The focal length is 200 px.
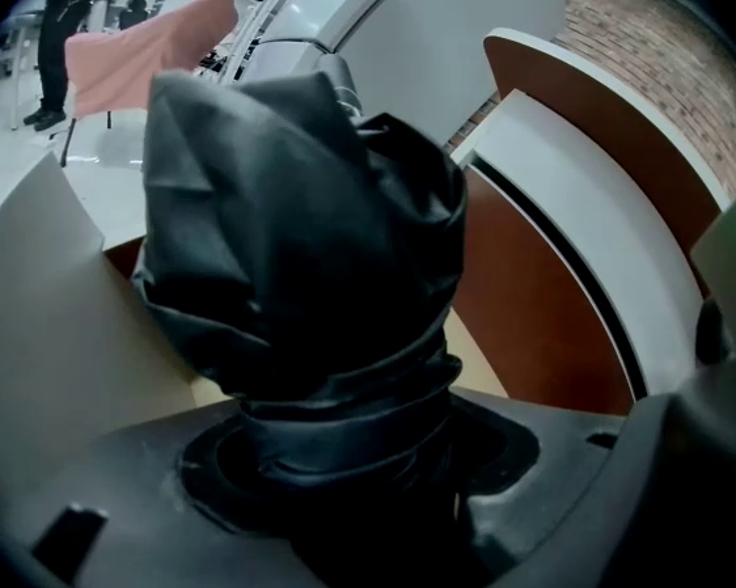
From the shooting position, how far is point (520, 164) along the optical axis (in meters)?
0.13

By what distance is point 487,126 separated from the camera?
0.13 m

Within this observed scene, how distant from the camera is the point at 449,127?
50.0 cm

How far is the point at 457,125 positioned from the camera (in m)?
0.50

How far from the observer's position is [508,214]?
15.8 centimetres

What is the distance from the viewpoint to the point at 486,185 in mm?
160

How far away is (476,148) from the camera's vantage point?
14.7cm
